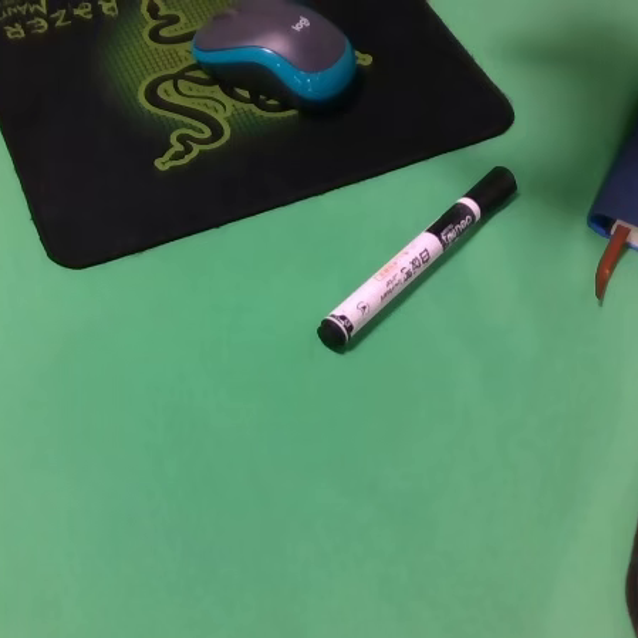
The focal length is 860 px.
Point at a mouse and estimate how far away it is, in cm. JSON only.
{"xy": [279, 50], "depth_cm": 48.0}
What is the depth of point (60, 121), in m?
0.495
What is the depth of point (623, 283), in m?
0.439
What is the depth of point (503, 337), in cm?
42.2
